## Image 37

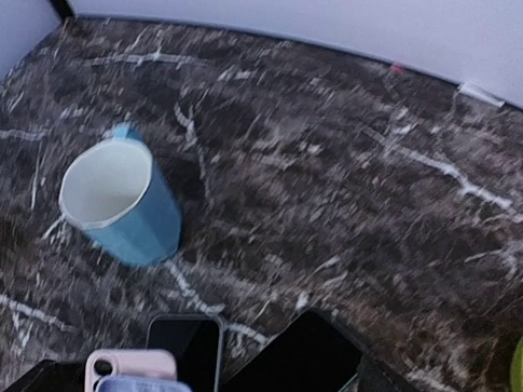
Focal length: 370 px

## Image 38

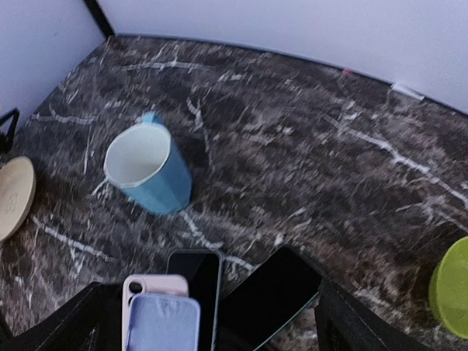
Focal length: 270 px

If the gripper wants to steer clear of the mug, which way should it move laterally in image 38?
right
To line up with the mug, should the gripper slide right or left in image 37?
left
